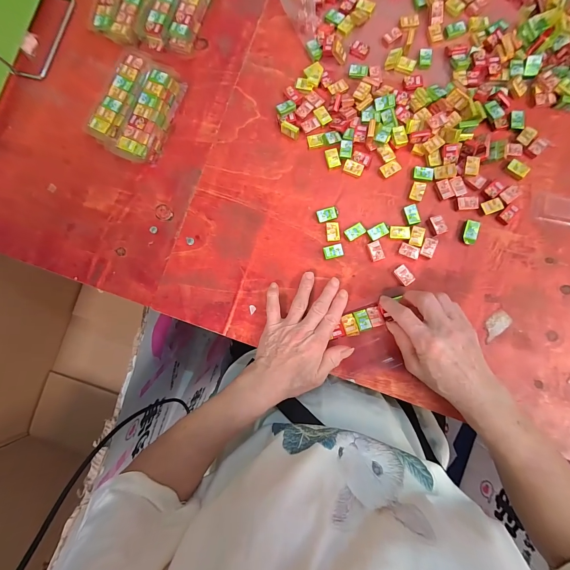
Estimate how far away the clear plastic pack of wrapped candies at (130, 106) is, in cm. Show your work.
Endpoints: (162, 66), (116, 154)
Actual size ≈ 14.3 cm
Apparent size = sqrt((162 - 116)^2 + (154 - 66)^2) = 99 px
Focal length ≈ 270 px
Distance = focal length * actual size / apparent size = 270 * 14.3 / 99 = 39.0 cm
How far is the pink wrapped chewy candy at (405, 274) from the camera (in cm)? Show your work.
Endpoints: (397, 267), (411, 284)
Actual size ≈ 2.8 cm
Apparent size = sqrt((411 - 397)^2 + (284 - 267)^2) = 22 px
Distance = focal length * actual size / apparent size = 270 * 2.8 / 22 = 34.4 cm
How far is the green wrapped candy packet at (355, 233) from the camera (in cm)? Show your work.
Endpoints: (345, 237), (363, 226)
Actual size ≈ 2.8 cm
Apparent size = sqrt((363 - 345)^2 + (237 - 226)^2) = 21 px
Distance = focal length * actual size / apparent size = 270 * 2.8 / 21 = 36.0 cm
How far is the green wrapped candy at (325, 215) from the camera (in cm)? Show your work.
Endpoints: (316, 217), (338, 211)
Actual size ≈ 3.0 cm
Apparent size = sqrt((338 - 316)^2 + (217 - 211)^2) = 23 px
Distance = focal length * actual size / apparent size = 270 * 3.0 / 23 = 35.2 cm
